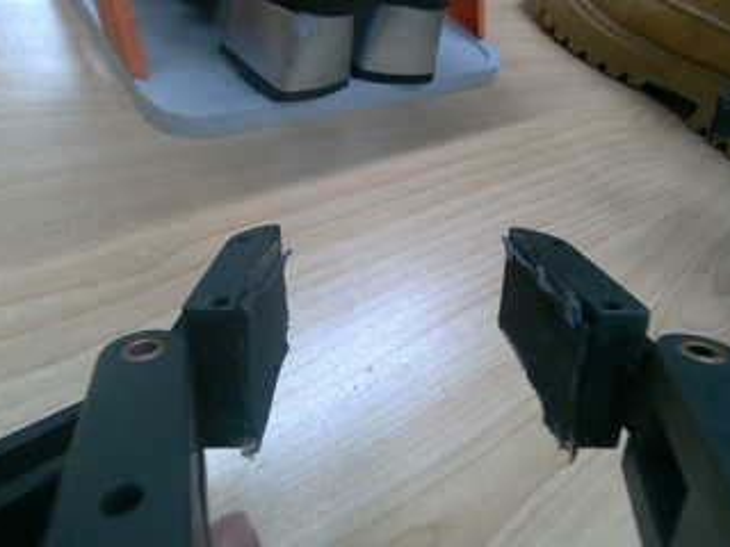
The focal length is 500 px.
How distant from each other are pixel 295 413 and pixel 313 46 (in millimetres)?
161

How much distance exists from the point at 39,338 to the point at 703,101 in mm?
443

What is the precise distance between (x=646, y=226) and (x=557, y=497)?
0.185 meters

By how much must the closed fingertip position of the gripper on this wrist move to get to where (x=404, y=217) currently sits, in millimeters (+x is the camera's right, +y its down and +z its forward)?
(14, -21, 124)

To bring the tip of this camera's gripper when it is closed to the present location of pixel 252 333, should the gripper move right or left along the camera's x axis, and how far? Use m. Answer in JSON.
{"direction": "left", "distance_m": 0.023}

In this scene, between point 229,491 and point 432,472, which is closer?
point 229,491

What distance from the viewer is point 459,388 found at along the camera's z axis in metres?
0.184

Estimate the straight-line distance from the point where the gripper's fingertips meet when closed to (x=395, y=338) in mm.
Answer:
87

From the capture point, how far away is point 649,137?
14.05 inches

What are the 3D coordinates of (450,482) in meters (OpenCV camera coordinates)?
(0.028, 0.068, 0.162)

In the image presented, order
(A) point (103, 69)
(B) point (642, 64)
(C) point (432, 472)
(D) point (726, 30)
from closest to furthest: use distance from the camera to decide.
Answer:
1. (C) point (432, 472)
2. (A) point (103, 69)
3. (D) point (726, 30)
4. (B) point (642, 64)

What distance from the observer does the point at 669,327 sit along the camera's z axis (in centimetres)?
23.9

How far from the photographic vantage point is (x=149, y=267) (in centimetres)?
17.7

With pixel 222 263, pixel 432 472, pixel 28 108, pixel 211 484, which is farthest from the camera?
pixel 28 108

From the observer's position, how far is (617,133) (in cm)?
34.7

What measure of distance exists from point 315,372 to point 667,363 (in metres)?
0.120

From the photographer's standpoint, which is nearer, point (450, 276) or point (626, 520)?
point (626, 520)

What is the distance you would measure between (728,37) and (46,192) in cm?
42.1

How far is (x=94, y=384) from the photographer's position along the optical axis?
0.066 m

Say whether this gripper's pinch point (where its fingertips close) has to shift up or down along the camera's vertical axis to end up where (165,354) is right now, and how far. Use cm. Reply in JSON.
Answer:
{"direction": "down", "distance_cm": 1.7}

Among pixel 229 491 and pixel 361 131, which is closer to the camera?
pixel 229 491

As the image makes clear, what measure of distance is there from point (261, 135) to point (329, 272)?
0.274 feet

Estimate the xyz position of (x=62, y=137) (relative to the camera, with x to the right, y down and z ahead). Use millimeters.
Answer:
(-124, -56, 201)

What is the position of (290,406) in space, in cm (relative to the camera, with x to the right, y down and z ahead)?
(-2.4, 4.4, 16.1)

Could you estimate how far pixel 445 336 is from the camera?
7.74 inches

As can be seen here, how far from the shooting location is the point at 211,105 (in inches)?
8.81

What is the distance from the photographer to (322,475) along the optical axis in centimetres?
15.1
